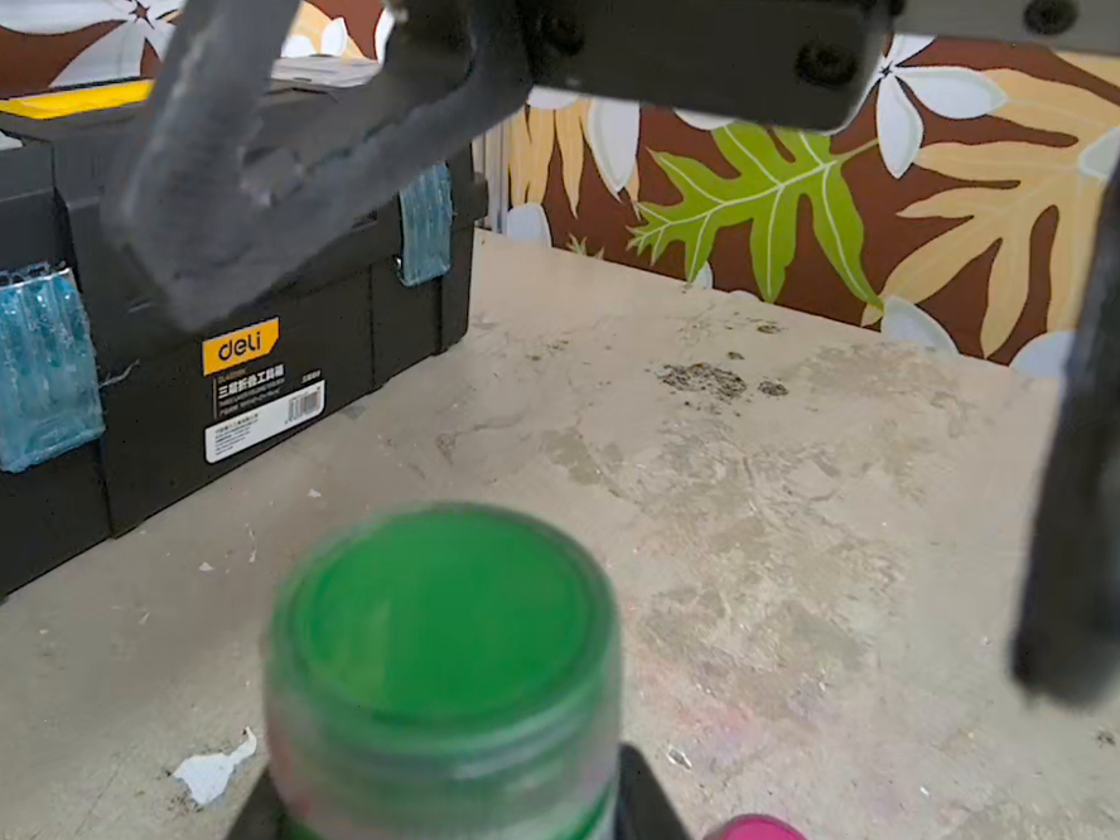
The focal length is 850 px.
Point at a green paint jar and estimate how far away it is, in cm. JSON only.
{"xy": [443, 670], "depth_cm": 6.9}
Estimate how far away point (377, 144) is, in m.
0.111
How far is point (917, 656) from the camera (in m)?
0.360
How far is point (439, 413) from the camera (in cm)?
53.7
